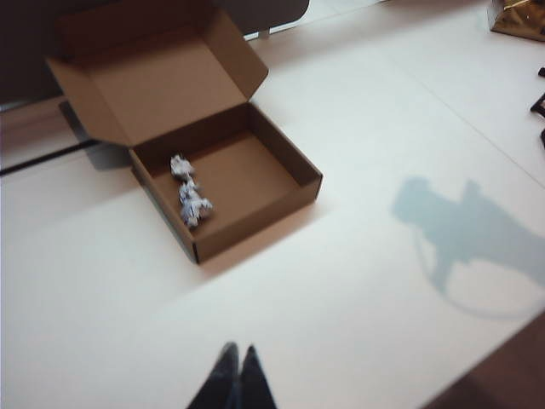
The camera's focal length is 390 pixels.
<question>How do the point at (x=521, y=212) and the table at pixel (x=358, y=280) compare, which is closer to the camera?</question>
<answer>The table at pixel (x=358, y=280)</answer>
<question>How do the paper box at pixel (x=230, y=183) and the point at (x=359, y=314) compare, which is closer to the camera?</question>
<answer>The point at (x=359, y=314)</answer>
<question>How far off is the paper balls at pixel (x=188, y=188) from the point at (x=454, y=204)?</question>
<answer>41.3 cm</answer>
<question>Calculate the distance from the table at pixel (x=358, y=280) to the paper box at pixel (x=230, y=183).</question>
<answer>24.1 cm</answer>
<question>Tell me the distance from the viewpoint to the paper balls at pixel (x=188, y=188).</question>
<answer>56.1 cm</answer>
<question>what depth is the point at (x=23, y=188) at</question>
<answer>56.4 cm</answer>
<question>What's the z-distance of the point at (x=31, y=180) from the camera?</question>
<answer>57.4 cm</answer>
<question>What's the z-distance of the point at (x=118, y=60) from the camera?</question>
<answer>62.1 cm</answer>
